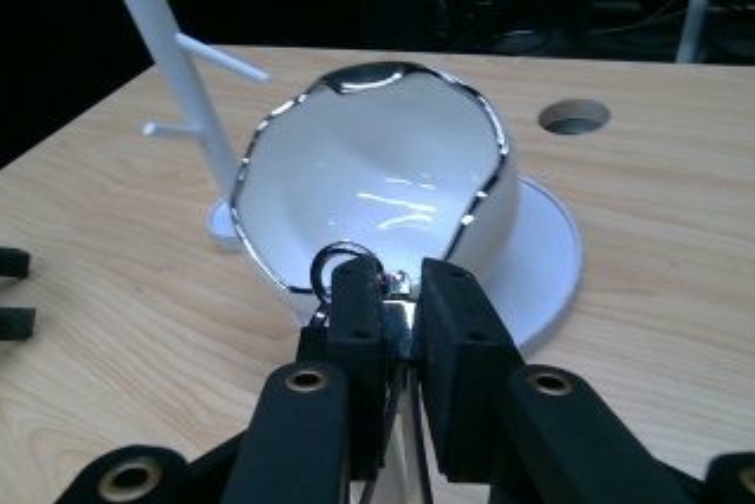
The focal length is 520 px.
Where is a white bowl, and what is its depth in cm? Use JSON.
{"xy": [379, 169], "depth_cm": 30.4}
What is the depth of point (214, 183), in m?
0.44
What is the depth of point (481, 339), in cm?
8.1
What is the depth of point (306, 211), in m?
0.30
